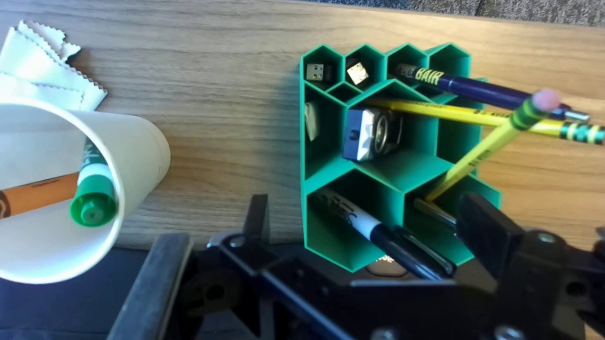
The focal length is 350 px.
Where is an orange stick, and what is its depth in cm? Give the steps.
Position in the image: (43, 193)
Edges: (35, 182), (41, 207)
Apparent span = sqrt((41 - 35)^2 + (207 - 182)^2) = 26 px
Actual span ≈ 1.4 cm
Distance = focal length * actual span / apparent span = 350 * 1.4 / 26 = 18.8 cm
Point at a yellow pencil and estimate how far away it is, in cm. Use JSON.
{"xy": [482, 151], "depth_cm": 14.1}
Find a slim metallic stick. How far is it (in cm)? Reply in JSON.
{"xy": [434, 211], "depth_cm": 21.3}
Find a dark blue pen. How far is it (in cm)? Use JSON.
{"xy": [491, 92], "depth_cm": 16.9}
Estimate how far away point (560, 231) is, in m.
0.283
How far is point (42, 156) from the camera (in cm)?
21.5
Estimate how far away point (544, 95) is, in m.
0.103
